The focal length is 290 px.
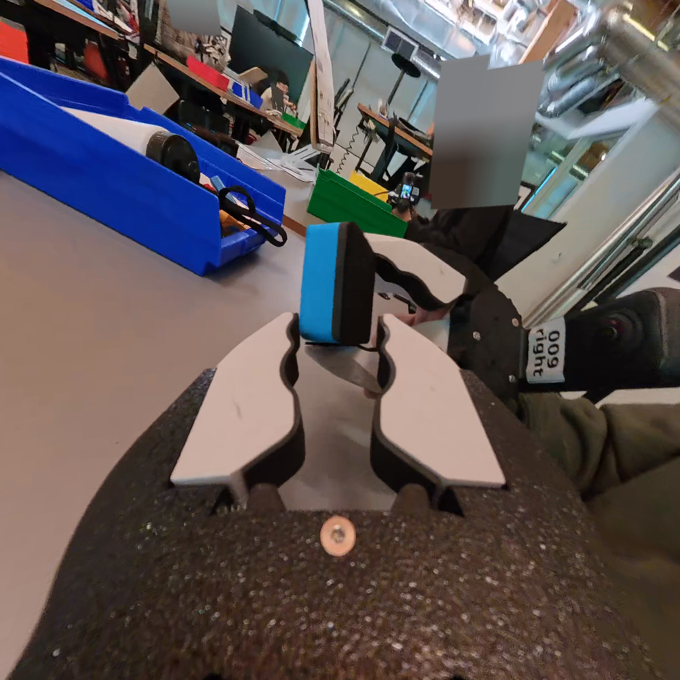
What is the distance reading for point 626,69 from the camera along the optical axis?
95.26 inches

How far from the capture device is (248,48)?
482.6 centimetres

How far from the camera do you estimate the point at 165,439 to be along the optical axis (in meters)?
0.070

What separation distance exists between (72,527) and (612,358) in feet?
0.919

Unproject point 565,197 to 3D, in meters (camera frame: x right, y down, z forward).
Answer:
(3.095, -1.957, 3.917)

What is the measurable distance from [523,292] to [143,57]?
4.712m

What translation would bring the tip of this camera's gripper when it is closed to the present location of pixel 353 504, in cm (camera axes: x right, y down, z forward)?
(1.1, 13.8, 7.8)

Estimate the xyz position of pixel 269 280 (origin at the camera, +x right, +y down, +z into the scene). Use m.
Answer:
(-0.105, -0.089, 0.427)

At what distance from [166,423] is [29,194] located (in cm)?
42.9

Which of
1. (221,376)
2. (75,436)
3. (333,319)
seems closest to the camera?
(221,376)

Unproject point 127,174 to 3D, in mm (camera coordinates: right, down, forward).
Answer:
(-219, -171, 295)

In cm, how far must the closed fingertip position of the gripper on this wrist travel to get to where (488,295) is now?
11.2

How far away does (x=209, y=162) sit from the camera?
46.4 cm

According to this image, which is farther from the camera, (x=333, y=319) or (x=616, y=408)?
(x=616, y=408)

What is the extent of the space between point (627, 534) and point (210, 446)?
1.185 ft

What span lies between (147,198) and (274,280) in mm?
178

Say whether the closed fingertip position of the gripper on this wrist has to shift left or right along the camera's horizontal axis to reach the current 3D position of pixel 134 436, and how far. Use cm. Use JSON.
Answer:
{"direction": "left", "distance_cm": 13.4}

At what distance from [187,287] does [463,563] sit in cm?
35.5

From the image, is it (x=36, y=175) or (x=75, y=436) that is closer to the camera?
(x=75, y=436)

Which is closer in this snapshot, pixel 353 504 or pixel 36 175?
pixel 353 504

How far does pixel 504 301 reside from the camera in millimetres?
198

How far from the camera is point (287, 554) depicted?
47 mm

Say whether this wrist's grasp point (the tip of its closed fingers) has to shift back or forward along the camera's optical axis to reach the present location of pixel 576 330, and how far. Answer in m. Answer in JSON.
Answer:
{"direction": "forward", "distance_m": 0.020}

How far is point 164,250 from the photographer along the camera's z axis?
0.342 metres

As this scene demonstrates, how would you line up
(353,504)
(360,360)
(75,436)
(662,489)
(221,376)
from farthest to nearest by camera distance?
(662,489), (353,504), (75,436), (360,360), (221,376)

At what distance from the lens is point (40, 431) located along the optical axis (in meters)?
0.165

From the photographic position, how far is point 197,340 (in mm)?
273
